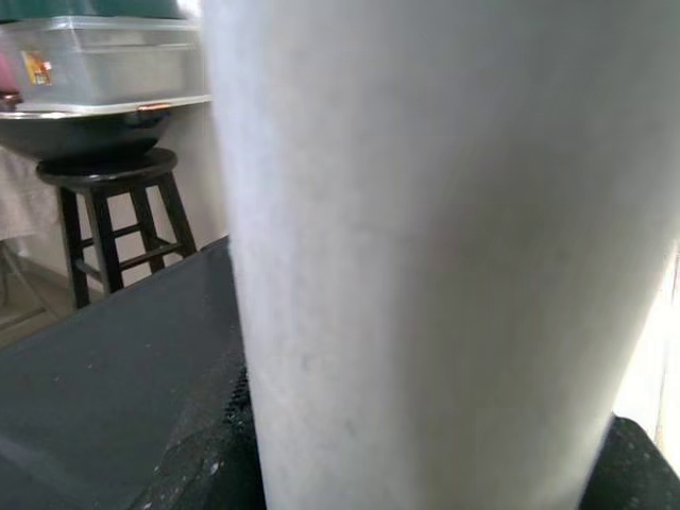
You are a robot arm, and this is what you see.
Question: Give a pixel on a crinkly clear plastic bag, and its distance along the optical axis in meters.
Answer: There isn't a crinkly clear plastic bag in this view.

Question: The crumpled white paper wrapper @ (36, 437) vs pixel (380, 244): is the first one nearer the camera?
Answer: This image doesn't seem to have a crumpled white paper wrapper in it.

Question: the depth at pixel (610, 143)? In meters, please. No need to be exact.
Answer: 0.04 metres.

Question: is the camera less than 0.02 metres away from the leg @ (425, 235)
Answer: No.

